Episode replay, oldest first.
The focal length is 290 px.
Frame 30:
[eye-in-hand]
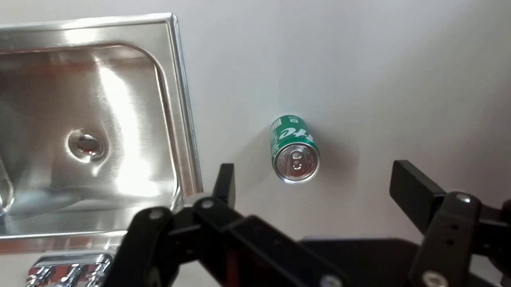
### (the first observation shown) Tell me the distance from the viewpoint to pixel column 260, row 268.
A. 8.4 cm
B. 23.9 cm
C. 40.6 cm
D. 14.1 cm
A.

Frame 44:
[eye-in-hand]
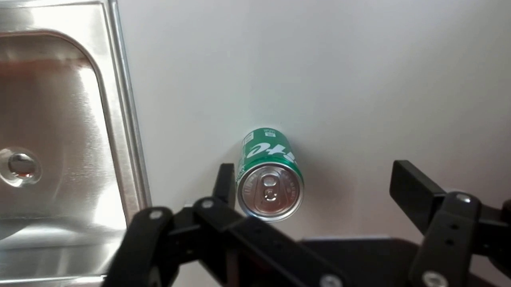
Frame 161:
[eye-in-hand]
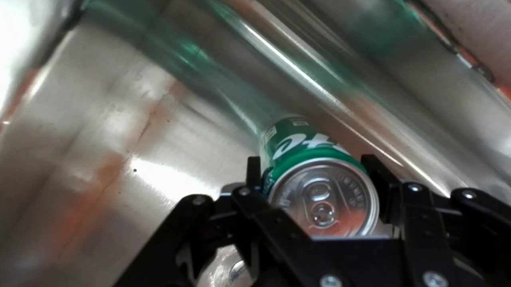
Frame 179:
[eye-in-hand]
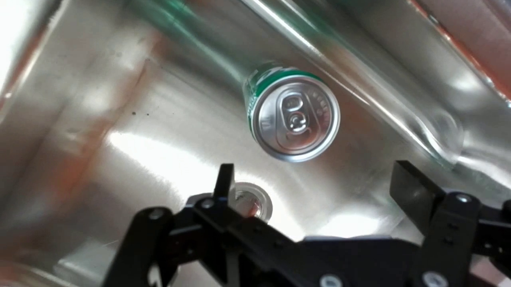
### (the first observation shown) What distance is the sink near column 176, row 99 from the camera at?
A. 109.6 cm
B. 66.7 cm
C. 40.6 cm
C.

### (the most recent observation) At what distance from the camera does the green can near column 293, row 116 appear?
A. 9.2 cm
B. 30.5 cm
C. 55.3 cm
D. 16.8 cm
D.

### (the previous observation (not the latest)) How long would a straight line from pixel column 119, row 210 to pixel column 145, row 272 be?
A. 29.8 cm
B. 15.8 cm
B.

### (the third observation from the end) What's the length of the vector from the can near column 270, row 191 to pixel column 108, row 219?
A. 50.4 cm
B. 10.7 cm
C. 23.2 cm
C.

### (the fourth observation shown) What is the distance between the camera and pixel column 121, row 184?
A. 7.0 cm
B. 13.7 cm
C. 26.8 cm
C.

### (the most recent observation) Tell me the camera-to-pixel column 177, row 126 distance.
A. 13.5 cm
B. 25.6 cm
B.

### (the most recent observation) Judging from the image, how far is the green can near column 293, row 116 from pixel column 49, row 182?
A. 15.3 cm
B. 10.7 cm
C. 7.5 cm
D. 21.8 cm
D.

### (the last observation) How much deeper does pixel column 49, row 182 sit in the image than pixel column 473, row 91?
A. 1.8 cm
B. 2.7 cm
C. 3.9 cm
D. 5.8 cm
D.

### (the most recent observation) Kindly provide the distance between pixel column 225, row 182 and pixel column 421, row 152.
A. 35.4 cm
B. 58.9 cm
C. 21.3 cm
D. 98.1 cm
C.

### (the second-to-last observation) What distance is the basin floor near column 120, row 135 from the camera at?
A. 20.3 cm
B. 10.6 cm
A.

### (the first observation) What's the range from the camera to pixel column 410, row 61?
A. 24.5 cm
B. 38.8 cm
B.

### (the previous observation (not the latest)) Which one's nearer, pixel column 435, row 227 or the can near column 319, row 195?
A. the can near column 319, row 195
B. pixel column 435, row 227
B.

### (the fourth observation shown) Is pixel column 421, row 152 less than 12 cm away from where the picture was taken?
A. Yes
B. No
B.

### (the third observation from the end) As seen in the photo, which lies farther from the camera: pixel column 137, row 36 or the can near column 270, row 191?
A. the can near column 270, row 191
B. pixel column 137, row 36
B.

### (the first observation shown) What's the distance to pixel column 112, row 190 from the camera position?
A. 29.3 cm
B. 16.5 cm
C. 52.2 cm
C.

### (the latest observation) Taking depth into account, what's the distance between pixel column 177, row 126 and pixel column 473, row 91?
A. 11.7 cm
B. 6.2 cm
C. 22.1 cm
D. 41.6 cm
C.

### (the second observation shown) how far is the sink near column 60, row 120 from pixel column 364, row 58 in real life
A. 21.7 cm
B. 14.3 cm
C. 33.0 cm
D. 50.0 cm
C.

